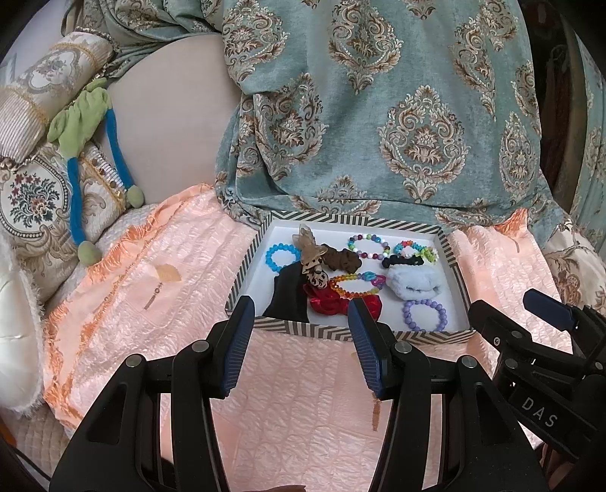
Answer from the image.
<question>Point column 391, row 228 vs the red bow at column 333, row 305: how much deeper into the scene is the first? Roughly is fine. Tell me briefly.</question>
<answer>Around 13 centimetres, I think.</answer>
<question>What's the range from the camera to the white fluffy scrunchie at column 416, row 284? Roughly is fine. Answer in a sentence.</question>
<answer>The camera is 29 centimetres from the white fluffy scrunchie at column 416, row 284.</answer>
<question>I'd like the distance from the camera to the teal patterned curtain at column 379, row 114. Roughly is fine. Answer in a sentence.</question>
<answer>The teal patterned curtain at column 379, row 114 sits about 42 centimetres away.</answer>
<question>The striped-rim tray at column 341, row 334 is it farther from camera than the peach quilt at column 133, row 288?</question>
<answer>no</answer>
<question>Point column 283, row 367: more than 58 centimetres from the lens or not?</question>
<answer>no</answer>
<question>I'd like the distance from the camera to point column 188, row 83. Roughly is fine. Tell me briefly.</question>
<answer>Maybe 44 centimetres.</answer>
<question>Between the teal patterned curtain at column 379, row 114 and the striped-rim tray at column 341, row 334, what's the distance? Roughly is fine. Tell me briefly.</question>
<answer>Around 43 centimetres.</answer>
<question>Work out how far point column 499, row 253 is from the camera's viewpoint. Roughly is fine. Answer in a sentence.</question>
<answer>Point column 499, row 253 sits about 34 centimetres away.</answer>
